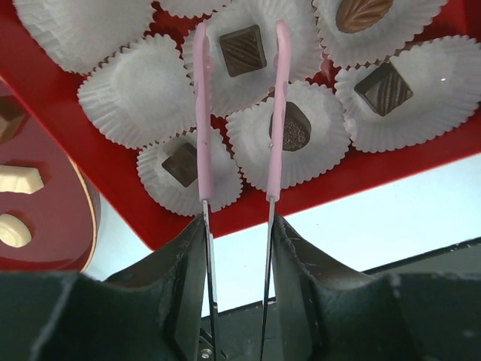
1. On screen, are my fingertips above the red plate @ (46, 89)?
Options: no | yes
no
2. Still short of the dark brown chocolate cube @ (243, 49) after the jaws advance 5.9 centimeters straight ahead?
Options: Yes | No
Yes
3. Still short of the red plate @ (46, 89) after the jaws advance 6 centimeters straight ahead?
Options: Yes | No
Yes
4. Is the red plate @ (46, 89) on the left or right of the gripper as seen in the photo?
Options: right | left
left
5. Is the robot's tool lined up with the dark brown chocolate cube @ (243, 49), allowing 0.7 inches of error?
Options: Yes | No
No
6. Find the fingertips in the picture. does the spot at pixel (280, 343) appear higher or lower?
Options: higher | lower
lower
